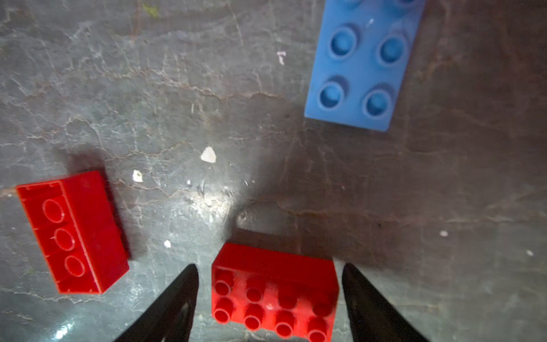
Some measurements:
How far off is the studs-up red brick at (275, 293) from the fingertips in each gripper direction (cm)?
Right by 0.2 cm, down by 0.5 cm, back by 0.4 cm

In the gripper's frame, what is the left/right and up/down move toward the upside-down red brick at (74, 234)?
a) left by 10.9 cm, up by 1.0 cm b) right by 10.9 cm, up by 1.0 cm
a

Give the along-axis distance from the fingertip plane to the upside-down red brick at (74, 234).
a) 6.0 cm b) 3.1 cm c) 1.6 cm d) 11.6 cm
c

